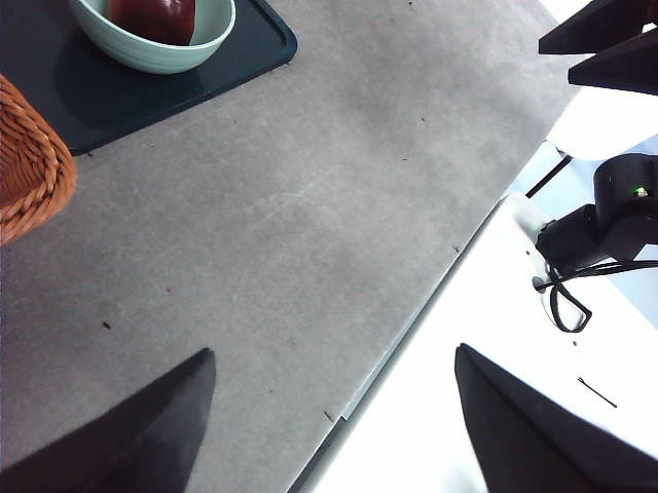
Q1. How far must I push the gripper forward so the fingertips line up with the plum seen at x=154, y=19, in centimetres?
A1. 27.0 centimetres

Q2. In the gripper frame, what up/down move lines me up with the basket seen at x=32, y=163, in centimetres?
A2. 2.5 centimetres up

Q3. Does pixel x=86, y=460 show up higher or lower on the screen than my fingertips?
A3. Lower

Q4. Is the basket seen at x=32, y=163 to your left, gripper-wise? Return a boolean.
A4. True

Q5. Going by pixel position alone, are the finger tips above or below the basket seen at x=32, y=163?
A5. Below

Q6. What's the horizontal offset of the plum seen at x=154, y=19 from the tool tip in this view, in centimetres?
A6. 13.3 centimetres to the left

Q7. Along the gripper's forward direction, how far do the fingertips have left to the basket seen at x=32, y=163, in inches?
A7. 5.8 inches

